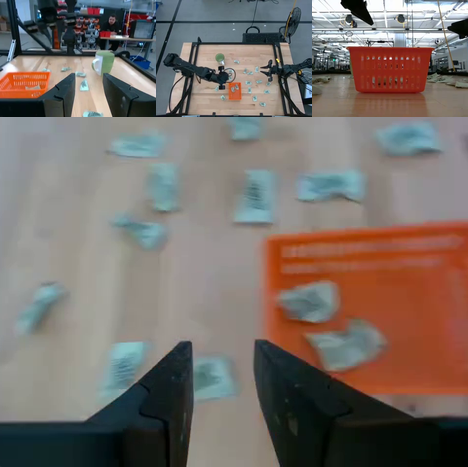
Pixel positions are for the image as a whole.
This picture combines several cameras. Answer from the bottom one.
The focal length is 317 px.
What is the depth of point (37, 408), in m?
0.292
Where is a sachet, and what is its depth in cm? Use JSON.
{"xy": [212, 378], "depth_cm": 26.1}
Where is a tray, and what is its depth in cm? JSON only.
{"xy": [384, 301], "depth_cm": 25.4}
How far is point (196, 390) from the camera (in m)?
0.260
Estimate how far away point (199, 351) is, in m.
0.276
